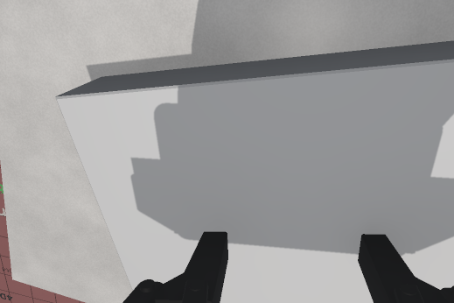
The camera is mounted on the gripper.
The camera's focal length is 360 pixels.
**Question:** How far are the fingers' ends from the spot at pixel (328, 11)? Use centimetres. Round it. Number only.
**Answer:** 9

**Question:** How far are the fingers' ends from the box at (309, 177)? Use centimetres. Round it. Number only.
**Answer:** 3

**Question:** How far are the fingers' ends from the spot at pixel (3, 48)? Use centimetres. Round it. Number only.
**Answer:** 16

